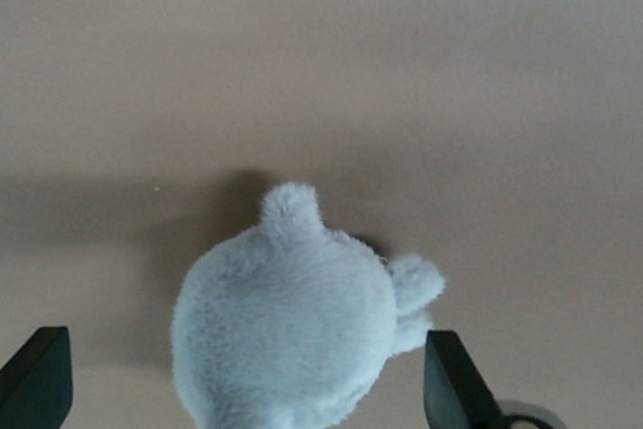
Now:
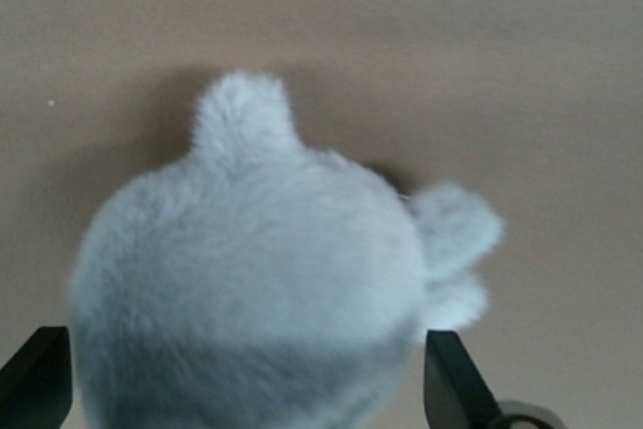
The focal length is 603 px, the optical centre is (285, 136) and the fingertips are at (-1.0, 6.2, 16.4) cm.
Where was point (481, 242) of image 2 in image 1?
[431, 292]
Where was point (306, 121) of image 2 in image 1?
[325, 211]
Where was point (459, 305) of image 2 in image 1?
[415, 333]
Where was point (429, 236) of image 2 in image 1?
[399, 287]
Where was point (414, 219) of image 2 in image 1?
[391, 276]
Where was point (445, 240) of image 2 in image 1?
[409, 291]
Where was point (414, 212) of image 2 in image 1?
[391, 272]
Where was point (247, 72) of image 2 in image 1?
[295, 182]
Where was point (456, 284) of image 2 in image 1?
[414, 318]
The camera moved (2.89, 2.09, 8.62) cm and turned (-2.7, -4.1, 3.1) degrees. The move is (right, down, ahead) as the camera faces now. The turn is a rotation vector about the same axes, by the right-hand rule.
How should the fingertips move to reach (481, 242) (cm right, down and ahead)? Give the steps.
Same point in image 1: (431, 292)
Lens distortion: small
With the camera's turn undone = (431, 292) rotated by (2.7, 4.1, -3.1) degrees = (483, 256)
Shift in y = 256 - 242 = 14 px
Pixels from centre = 256 - 136 = 120 px
Depth = (focal length * move down - pixels from centre * move ahead) / shift = (603 * 2.09 - 120 * 8.62) / 14 = (1260.27 - 1034.4) / 14 = 225.87 / 14 = 16.1 cm
Right of the camera = (x - centre x) * depth / focal length = (481 - 285) * 16.1 / 603 = 5.2 cm
Down from the camera = (y - centre y) * depth / focal length = (242 - 136) * 16.1 / 603 = 2.8 cm
From the fingertips = (right, down, depth) - fingertips = (5.2, 2.8, 16.1) - (-1.0, 6.2, 16.4) = (6.2, -3.4, -0.3) cm
Between the fingers? no
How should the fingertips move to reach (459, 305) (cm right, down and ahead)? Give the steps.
Same point in image 1: (415, 333)
Lens distortion: small, but the parallax is too slight for a reliable depth
Estimated depth: about 16.8 cm
Right of the camera = (x - centre x) * depth / focal length = (459 - 285) * 16.8 / 603 = 4.8 cm
Down from the camera = (y - centre y) * depth / focal length = (305 - 136) * 16.8 / 603 = 4.7 cm
From the fingertips = (right, down, depth) - fingertips = (4.8, 4.7, 16.8) - (-1.0, 6.2, 16.4) = (5.8, -1.5, 0.4) cm
Between the fingers? no
